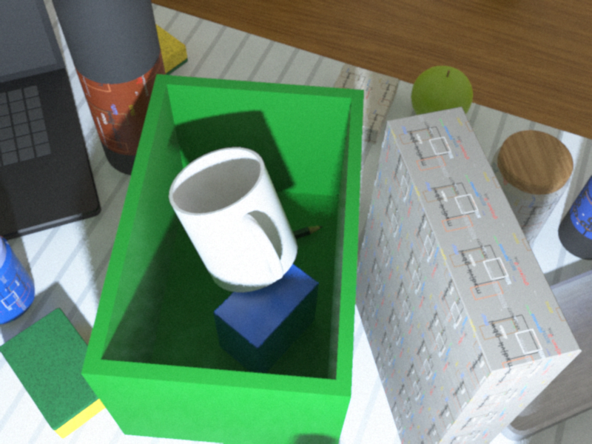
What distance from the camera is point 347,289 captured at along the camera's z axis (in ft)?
1.835

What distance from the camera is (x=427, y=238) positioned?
18.48 inches

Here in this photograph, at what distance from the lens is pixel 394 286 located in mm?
574

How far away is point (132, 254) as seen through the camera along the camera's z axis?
23.31 inches

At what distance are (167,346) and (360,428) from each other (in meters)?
0.206

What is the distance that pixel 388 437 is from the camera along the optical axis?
0.667 meters

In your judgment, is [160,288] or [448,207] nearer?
[448,207]

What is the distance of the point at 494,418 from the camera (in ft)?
1.689

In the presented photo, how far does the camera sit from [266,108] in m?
0.688

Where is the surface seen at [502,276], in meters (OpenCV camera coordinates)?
(0.129, 0.034, 0.439)

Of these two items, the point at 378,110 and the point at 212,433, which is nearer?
the point at 212,433

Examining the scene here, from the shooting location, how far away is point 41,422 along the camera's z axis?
66.8 cm

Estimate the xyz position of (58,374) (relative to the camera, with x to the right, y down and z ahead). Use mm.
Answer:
(-223, 142, 657)

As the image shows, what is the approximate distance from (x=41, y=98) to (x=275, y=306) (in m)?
0.434

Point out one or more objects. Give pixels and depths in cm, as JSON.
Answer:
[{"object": "sponge", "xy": [54, 371], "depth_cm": 65.8}, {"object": "mug", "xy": [236, 221], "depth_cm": 58.7}]

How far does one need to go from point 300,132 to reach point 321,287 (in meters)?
0.165

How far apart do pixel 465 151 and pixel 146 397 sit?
1.016 ft

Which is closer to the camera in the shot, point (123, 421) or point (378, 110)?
point (123, 421)
